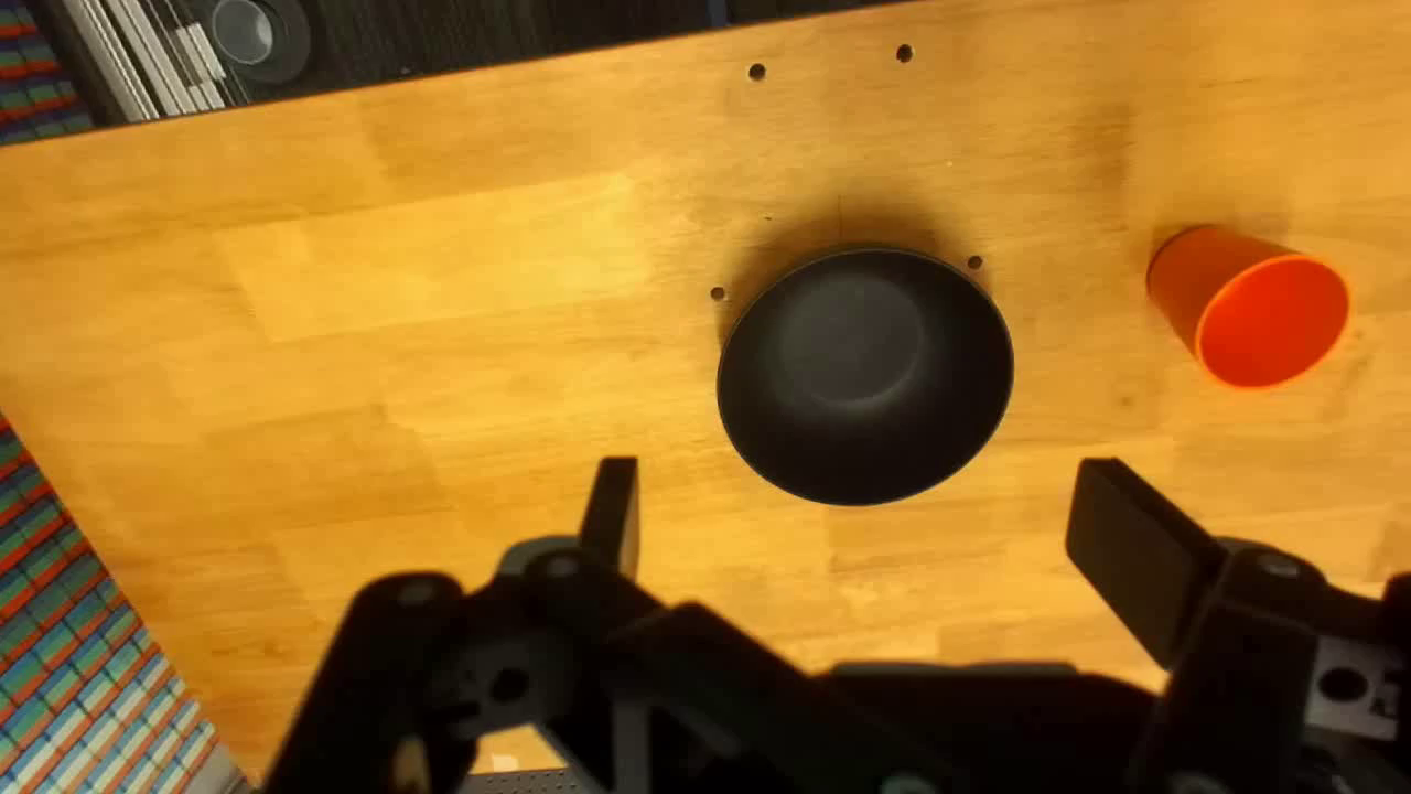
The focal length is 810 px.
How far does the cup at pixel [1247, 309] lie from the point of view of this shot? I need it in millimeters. about 486 millimeters
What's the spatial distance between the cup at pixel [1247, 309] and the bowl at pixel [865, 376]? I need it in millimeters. about 228 millimeters
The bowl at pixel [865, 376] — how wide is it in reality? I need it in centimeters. about 17.2 centimeters
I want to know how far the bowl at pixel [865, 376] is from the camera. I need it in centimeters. about 54.1 centimeters
